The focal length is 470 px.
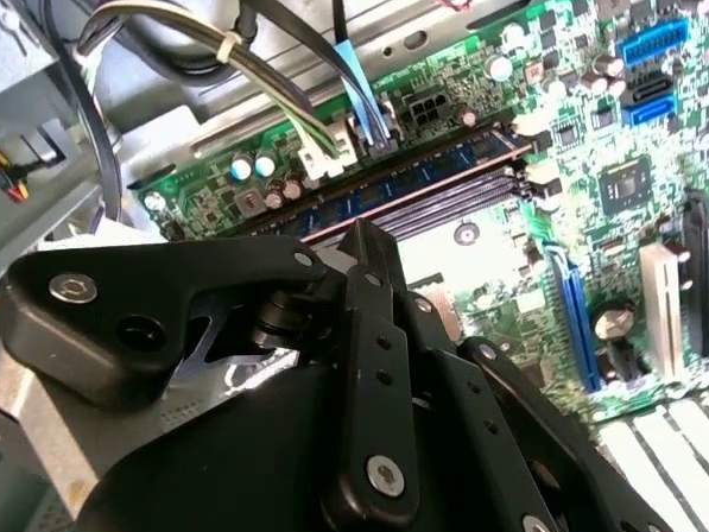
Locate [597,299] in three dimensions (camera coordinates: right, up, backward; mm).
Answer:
(126, -17, -243)

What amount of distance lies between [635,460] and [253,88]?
0.286 meters

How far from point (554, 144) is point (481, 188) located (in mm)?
36

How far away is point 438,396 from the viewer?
0.297ft

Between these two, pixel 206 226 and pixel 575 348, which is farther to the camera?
pixel 575 348

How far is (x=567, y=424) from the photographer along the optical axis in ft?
0.337

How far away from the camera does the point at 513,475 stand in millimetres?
72

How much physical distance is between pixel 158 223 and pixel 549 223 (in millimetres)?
177

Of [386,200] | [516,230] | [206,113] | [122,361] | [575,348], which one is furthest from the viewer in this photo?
[575,348]

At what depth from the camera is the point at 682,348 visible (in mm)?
262

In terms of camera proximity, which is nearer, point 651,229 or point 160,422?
point 160,422

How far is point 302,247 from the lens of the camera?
117 millimetres

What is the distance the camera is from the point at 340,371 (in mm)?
83

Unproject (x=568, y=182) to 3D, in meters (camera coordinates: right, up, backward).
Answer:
(0.094, 0.037, -0.207)

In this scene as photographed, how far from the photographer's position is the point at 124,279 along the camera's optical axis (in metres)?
0.076

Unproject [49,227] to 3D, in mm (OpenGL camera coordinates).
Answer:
(-94, 12, -142)

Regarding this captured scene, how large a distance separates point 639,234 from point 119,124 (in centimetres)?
24.0

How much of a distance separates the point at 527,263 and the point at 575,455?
5.80 inches

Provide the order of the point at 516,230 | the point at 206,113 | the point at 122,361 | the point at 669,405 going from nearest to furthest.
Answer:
the point at 122,361, the point at 206,113, the point at 516,230, the point at 669,405

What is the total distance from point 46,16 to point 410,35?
0.122 m

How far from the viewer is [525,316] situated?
24.6cm

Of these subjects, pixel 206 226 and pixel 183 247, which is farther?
pixel 206 226

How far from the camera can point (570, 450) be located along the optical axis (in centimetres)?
9.3
